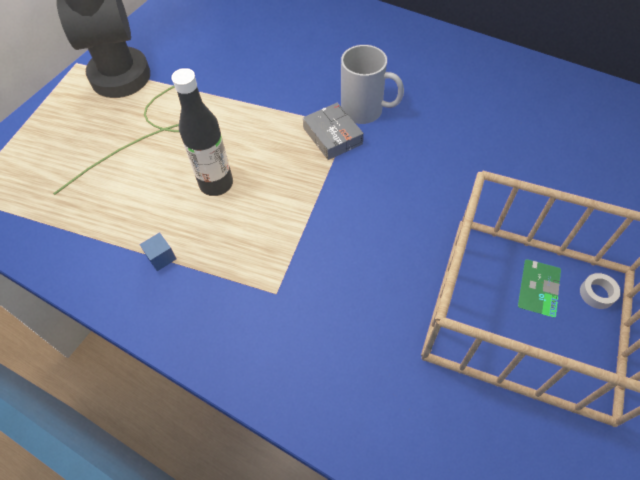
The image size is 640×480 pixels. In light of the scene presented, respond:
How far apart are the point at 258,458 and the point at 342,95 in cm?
109.1

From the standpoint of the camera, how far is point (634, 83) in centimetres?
101.9

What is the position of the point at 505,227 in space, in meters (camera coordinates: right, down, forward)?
(0.298, -0.020, 0.853)

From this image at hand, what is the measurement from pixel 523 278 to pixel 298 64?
0.605m

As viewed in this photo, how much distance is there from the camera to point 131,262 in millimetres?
837

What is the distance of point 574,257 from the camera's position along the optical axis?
2.661 feet

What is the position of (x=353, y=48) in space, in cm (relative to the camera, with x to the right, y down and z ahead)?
(5.8, -33.3, 92.4)

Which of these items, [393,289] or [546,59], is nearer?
[393,289]

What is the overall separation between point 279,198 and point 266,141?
5.18 inches

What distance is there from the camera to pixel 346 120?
0.944m

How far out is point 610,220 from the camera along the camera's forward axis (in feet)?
2.806

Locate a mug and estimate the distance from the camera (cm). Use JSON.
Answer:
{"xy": [366, 87], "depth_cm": 90.7}

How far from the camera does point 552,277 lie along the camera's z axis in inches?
31.61

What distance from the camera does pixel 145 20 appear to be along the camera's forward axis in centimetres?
116.0

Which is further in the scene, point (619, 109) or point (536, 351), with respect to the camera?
point (619, 109)

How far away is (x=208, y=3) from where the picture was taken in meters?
1.187

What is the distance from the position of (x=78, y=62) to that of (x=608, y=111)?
1.044 metres

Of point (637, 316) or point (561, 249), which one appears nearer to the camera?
point (637, 316)

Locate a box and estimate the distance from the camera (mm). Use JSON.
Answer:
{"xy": [333, 131], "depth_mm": 931}
